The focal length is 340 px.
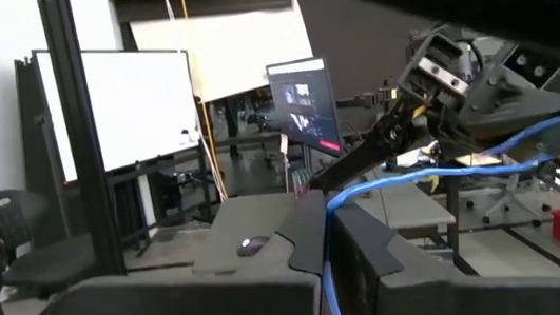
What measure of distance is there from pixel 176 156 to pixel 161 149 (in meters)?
0.231

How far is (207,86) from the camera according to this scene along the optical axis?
11.132ft

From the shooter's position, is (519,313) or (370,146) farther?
(370,146)

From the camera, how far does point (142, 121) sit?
2.886 metres

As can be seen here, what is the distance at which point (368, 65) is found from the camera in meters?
3.288

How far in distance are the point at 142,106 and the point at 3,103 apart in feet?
3.075

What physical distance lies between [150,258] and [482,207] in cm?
312.0

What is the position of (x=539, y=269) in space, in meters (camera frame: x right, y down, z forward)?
(1.806, 0.779, 2.296)

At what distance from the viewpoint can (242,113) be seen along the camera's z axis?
3.725 metres

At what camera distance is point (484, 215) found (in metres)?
3.106

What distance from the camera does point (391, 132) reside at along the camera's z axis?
413 mm

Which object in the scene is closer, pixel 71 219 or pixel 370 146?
pixel 370 146

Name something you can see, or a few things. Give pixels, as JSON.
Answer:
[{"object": "blue wire", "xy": [347, 194]}]

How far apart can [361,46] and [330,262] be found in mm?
3433

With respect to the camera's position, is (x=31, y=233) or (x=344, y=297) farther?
(x=31, y=233)

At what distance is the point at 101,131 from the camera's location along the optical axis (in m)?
2.627

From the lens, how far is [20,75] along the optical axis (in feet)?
8.350

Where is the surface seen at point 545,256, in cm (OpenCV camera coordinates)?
(196.5, 73.3, 243.3)
